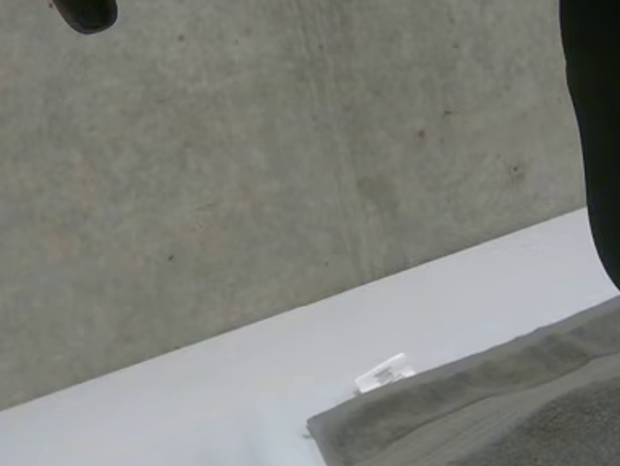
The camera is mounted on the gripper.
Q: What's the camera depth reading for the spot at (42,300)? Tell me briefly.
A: About 66.5 cm from the camera.
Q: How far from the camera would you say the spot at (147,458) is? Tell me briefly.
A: Roughly 53.7 cm from the viewpoint.
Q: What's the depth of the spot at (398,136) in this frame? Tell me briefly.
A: That's 72.0 cm.
